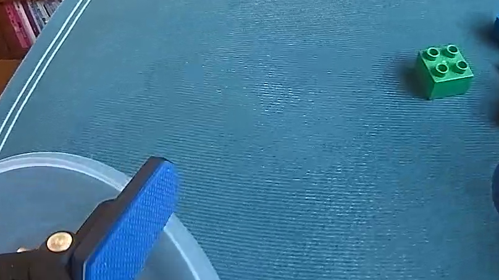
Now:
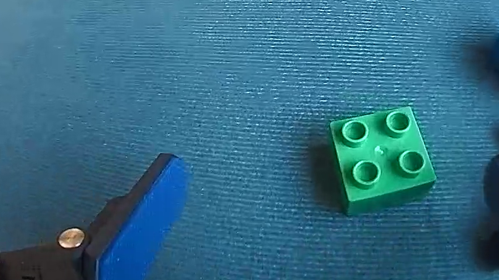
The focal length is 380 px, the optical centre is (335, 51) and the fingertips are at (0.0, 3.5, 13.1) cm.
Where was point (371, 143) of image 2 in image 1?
[441, 58]
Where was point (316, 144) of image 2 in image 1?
[402, 69]
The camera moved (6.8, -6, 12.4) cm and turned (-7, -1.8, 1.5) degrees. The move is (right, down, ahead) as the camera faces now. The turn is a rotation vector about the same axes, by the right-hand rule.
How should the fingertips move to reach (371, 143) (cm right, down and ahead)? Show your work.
In image 1: (441, 58)
Lens distortion: small
Corrected for the turn = (441, 58) rotated by (7, 1.8, -1.5) degrees = (454, 8)
Disparity in y = 8 − 143 = -135 px
Pixels from centre = 8 − 51 = -43 px
Depth = (focal length × move down − pixels from centre × move ahead) / disparity = (380 × (-6) − (-43) × 12.4) / (-135) = (-2280 − (-533.2)) / (-135) = -1746.8 / (-135) = 12.9 cm
Right of the camera = (x − centre x) × depth / focal length = (371 − 335) × 12.9 / 380 = 1.2 cm
Down from the camera = (y − centre y) × depth / focal length = (143 − 51) × 12.9 / 380 = 3.1 cm
Offset = (right, down, depth) − fingertips = (1.2, 3.1, 12.9) − (0.0, 3.5, 13.1) = (1.2, -0.4, -0.2) cm
Would closing now pinch that exact spot? yes
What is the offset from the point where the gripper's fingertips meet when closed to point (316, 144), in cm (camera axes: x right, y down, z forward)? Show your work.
In image 1: (402, 69)
Lens distortion: small
Corrected for the turn = (402, 69) rotated by (7, 1.8, -1.5) degrees = (414, 21)
Disparity in y = 21 − 144 = -123 px
Pixels from centre = 21 − 51 = -30 px
Depth = (focal length × move down − pixels from centre × move ahead) / disparity = (380 × (-6) − (-30) × 12.4) / (-123) = (-2280 − (-372)) / (-123) = -1908 / (-123) = 15.5 cm
Right of the camera = (x − centre x) × depth / focal length = (316 − 335) × 15.5 / 380 = -0.8 cm
Down from the camera = (y − centre y) × depth / focal length = (144 − 51) × 15.5 / 380 = 3.8 cm
Offset = (right, down, depth) − fingertips = (-0.8, 3.8, 15.5) − (0.0, 3.5, 13.1) = (-0.8, 0.3, 2.4) cm
Would closing now pinch that exact spot? no
